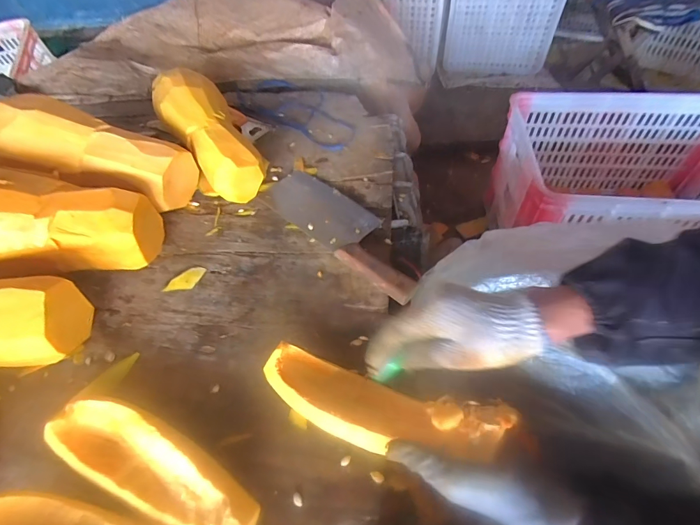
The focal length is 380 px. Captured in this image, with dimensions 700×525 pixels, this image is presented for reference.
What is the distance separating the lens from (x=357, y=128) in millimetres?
720

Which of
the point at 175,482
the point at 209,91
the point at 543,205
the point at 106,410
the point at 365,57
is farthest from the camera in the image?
the point at 365,57

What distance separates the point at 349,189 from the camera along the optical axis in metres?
0.614

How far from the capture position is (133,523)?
350 mm

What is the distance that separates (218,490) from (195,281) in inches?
10.45

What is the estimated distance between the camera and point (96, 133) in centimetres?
53.5

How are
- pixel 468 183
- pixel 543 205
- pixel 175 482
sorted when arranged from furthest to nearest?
pixel 468 183 → pixel 543 205 → pixel 175 482

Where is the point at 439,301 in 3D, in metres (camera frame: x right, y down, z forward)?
(0.075, 0.033, 0.321)

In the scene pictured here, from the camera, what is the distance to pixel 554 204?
26.42 inches

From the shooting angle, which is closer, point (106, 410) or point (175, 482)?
point (175, 482)

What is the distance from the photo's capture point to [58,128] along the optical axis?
0.539 meters

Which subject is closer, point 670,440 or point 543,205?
point 670,440

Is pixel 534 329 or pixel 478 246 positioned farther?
pixel 478 246

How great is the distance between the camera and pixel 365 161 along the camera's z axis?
0.655 m

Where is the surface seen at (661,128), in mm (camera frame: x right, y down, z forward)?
(744, -320, 909)

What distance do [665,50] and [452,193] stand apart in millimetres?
1016

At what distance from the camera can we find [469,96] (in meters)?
1.325

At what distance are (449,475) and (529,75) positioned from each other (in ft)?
5.061

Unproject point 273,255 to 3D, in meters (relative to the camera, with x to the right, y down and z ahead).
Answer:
(-0.111, -0.011, 0.548)

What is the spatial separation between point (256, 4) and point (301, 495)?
3.452 feet

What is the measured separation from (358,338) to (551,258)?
23.5cm

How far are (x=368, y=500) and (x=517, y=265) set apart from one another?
291 millimetres

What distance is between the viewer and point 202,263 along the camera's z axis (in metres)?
0.539
